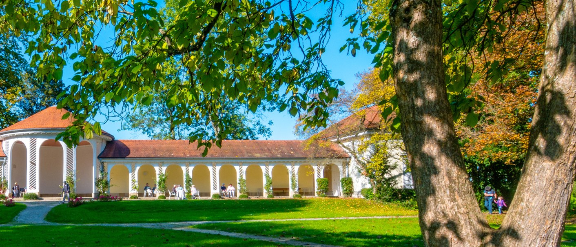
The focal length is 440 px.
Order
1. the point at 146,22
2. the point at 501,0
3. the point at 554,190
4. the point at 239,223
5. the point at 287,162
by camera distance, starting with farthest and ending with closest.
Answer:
the point at 287,162
the point at 239,223
the point at 501,0
the point at 146,22
the point at 554,190

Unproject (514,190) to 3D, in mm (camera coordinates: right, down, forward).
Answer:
(12337, 3649, 23906)

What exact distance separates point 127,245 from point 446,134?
7.86m

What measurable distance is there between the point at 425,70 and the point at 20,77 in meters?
38.2

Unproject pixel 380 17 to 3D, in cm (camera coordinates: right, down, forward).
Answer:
(392, -446, 1850)

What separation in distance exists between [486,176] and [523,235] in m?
24.3

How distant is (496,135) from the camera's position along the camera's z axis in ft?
55.9

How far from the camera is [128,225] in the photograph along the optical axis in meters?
15.1

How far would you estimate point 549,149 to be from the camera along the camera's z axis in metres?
2.80

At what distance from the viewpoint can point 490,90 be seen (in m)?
18.0

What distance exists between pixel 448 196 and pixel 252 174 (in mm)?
34105

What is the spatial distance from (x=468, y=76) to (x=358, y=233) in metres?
6.79

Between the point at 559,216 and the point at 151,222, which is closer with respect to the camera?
the point at 559,216

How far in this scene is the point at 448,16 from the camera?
555 cm

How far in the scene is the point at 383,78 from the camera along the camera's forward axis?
16.5 ft

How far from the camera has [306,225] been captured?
13469mm

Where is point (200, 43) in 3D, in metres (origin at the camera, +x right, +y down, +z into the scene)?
(-1.06, -0.97, 5.34)

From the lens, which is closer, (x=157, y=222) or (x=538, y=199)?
(x=538, y=199)

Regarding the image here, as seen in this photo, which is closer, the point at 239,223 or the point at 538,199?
the point at 538,199

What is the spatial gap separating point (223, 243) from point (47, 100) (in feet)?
151

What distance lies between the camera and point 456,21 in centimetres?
539

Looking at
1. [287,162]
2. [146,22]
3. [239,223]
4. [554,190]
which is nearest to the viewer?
[554,190]

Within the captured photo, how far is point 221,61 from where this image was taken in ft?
14.1
